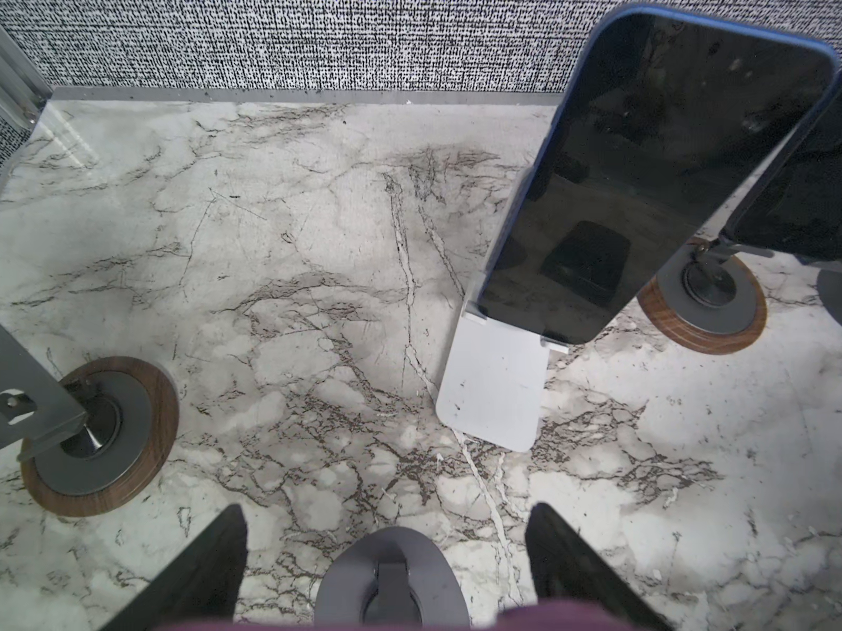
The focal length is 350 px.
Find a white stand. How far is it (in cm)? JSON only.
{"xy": [498, 360], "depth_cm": 24.6}
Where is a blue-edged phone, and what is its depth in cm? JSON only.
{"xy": [687, 95], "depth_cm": 11.7}
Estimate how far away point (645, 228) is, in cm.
15.4
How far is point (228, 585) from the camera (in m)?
0.083
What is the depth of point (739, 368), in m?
0.254
